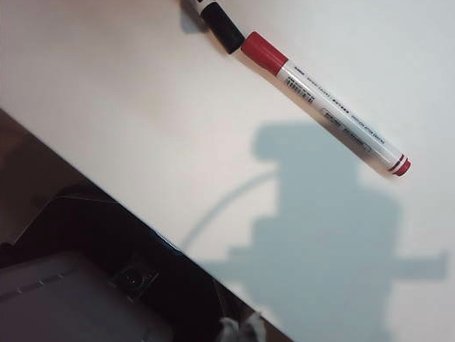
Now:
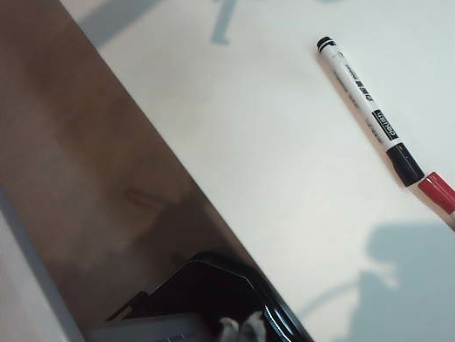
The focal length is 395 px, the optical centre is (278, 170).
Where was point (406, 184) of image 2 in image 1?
[229, 51]
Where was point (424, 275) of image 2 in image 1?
[261, 143]
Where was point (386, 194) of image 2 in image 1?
[211, 65]
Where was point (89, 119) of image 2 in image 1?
out of view
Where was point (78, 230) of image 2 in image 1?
out of view
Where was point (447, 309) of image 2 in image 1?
[286, 171]
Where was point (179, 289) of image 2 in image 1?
[48, 230]
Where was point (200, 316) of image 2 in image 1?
[80, 251]
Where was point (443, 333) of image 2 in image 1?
[285, 195]
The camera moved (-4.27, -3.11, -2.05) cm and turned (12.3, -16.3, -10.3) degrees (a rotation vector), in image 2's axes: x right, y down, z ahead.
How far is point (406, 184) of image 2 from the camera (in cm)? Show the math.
Same point in image 1: (229, 51)
Lens distortion: small
With the camera's turn undone = (229, 51) rotated by (-12.3, 16.3, 10.3) degrees = (356, 142)
Shift in x = 356 − 406 = -50 px
Pixels from centre = 356 − 278 = 78 px
Depth = (focal length × move right − pixels from centre × move ahead) ÷ shift = (395 × (-4.27) − 78 × (-2.05)) ÷ (-50) = (-1686.65 − (-159.9)) ÷ (-50) = -1526.75 ÷ (-50) = 30.5 cm
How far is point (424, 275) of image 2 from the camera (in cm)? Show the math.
Same point in image 1: (261, 143)
Lens distortion: small
With the camera's turn undone = (261, 143) rotated by (-12.3, 16.3, 10.3) degrees = (373, 237)
Shift in x = 373 − 424 = -51 px
Pixels from centre = 373 − 278 = 95 px
Depth = (focal length × move right − pixels from centre × move ahead) ÷ shift = (395 × (-4.27) − 95 × (-2.05)) ÷ (-51) = (-1686.65 − (-194.75)) ÷ (-51) = -1491.9 ÷ (-51) = 29.3 cm
